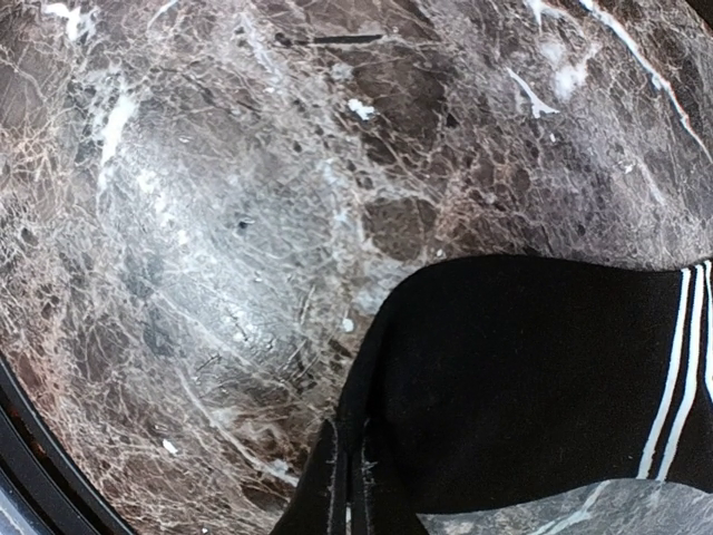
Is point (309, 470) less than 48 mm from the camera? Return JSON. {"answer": false}
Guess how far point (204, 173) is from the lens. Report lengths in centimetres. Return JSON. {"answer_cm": 9}
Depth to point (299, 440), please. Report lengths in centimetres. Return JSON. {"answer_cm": 9}
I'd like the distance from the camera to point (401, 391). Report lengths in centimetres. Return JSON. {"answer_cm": 9}
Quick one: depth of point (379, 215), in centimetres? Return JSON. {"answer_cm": 9}
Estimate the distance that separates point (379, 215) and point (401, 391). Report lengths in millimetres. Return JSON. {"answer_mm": 44}
